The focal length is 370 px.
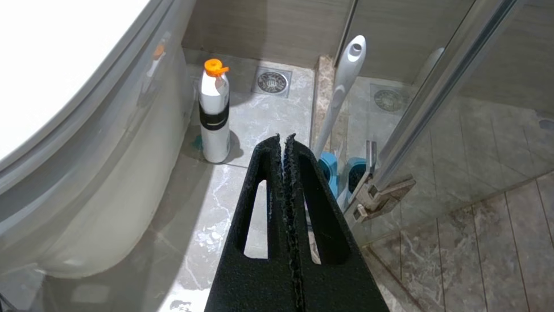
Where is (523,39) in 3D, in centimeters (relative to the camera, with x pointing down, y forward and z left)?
(-9.6, 32.5, -20.2)

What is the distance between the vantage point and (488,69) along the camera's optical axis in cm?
34.0

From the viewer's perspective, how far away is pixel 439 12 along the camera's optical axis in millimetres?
844

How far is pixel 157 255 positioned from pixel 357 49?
1.764 ft

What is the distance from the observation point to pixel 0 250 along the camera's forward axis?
328 mm

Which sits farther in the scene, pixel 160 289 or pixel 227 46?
pixel 227 46

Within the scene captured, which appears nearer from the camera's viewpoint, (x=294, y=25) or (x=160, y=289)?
(x=160, y=289)

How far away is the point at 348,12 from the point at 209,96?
42.3cm

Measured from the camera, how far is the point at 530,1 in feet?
0.915

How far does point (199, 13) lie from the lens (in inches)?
37.29

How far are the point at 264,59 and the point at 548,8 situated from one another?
0.810 metres

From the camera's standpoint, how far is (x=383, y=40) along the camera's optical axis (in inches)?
35.88

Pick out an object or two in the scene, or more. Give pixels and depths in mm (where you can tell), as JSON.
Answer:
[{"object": "grey tile floor", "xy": [199, 225], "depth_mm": 760}, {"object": "long white handle", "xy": [344, 91]}, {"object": "orange cap", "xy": [213, 67], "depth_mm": 638}]

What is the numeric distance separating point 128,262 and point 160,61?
1.357ft

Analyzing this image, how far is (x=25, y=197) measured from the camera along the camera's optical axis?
1.079ft

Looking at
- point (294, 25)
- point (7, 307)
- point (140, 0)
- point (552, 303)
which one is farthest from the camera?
point (294, 25)

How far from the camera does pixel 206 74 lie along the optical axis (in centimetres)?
65.3

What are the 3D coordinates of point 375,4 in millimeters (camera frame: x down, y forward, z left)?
(-338, 854, -214)
